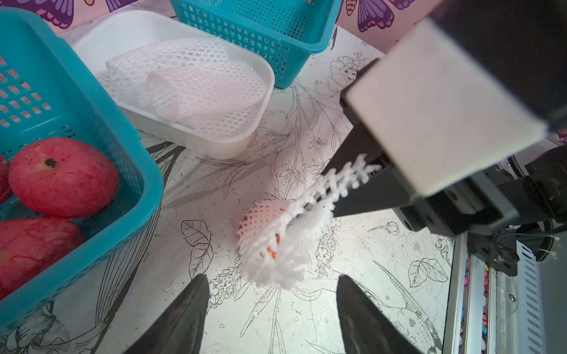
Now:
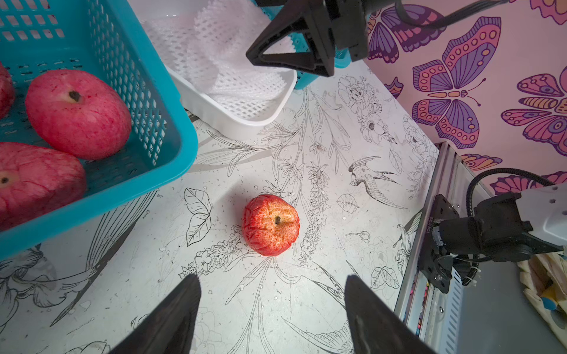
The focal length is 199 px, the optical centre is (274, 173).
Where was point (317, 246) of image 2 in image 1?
[336, 251]
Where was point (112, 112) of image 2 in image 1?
[88, 168]
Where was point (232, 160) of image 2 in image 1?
[225, 180]
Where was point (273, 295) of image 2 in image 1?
[293, 317]
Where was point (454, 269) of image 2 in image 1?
[520, 244]
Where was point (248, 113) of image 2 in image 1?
[229, 129]
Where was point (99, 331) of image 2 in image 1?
out of view
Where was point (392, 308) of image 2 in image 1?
[444, 306]
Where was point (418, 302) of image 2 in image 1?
[477, 293]
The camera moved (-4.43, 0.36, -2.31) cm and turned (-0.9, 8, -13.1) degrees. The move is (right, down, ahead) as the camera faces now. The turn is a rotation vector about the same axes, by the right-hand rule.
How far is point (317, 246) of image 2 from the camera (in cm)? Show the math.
In image 1: (336, 251)
Lens distortion: small
Without the rotation = (336, 251) rotated by (0.9, -8, 13.1) degrees = (288, 254)
Parallax in x = 288 - 317 = -29 px
Pixels from centre = 288 - 274 = 14 px
Depth = (focal length × move right - pixels from centre × move ahead) / parallax = (199 × (-4.43) - 14 × (-2.31)) / (-29) = (-881.57 - (-32.34)) / (-29) = -849.23 / (-29) = 29.3 cm
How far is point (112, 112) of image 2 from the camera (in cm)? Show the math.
In image 1: (88, 168)
Lens distortion: small
Without the rotation = (88, 168) rotated by (0.9, -8, 13.1) degrees = (35, 111)
Parallax in x = 35 - 112 = -77 px
Pixels from centre = 35 - 274 = -239 px
Depth = (focal length × move right - pixels from centre × move ahead) / parallax = (199 × (-4.43) - (-239) × (-2.31)) / (-77) = (-881.57 - 552.09) / (-77) = -1433.66 / (-77) = 18.6 cm
